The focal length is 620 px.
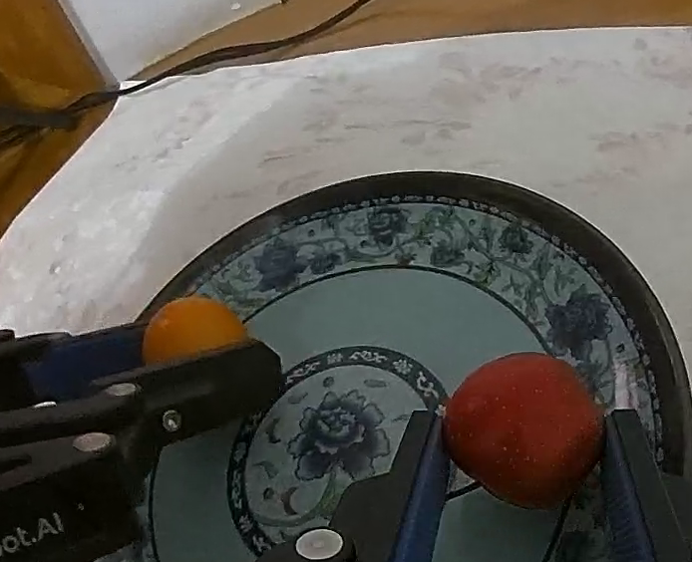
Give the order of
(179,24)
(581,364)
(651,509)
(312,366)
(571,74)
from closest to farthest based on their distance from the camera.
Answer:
(651,509), (581,364), (312,366), (571,74), (179,24)

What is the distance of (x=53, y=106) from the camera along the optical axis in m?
0.471

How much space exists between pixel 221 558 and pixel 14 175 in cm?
43.3

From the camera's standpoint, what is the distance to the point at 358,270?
19.4 cm

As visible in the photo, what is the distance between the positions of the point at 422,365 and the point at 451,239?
0.041 m

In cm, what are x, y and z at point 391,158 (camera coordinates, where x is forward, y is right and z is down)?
(23.2, 1.6, -4.6)

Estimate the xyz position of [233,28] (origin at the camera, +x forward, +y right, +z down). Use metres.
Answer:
(0.445, -0.096, -0.190)

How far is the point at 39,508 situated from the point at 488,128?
196 millimetres

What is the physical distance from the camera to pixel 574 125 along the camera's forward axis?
0.669 ft

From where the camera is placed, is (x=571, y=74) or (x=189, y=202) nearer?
(x=571, y=74)

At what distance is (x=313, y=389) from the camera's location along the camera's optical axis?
0.570 ft

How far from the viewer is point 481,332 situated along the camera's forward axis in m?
0.160

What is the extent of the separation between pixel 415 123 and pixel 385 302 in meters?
0.096

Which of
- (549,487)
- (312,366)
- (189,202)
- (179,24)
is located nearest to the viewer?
(549,487)

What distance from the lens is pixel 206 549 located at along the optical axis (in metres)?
0.155

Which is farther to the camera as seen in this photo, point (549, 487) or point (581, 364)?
point (581, 364)

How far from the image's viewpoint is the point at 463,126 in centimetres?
23.0

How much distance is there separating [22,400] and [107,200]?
0.614 feet

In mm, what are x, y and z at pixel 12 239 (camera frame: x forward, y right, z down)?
(356, -220, -24)

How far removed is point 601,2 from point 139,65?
368mm

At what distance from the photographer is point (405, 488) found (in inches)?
3.68

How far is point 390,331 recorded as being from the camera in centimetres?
17.4
